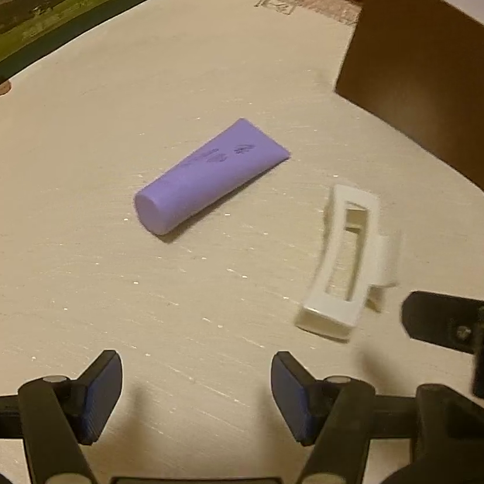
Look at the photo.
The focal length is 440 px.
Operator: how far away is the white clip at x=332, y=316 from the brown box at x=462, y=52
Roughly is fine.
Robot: 8 inches.
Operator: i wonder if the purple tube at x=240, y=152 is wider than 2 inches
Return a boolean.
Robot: False
